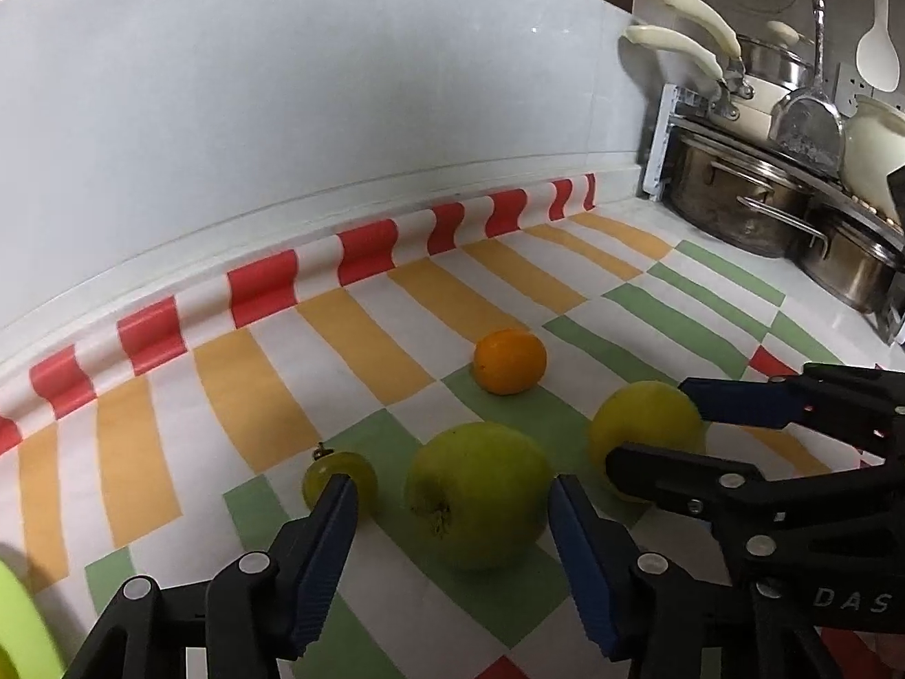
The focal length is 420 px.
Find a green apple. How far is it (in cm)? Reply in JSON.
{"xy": [476, 496], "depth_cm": 11.5}
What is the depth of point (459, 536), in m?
0.118
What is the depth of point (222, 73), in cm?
16.0
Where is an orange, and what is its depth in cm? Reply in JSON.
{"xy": [511, 362], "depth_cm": 19.4}
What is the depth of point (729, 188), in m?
0.376
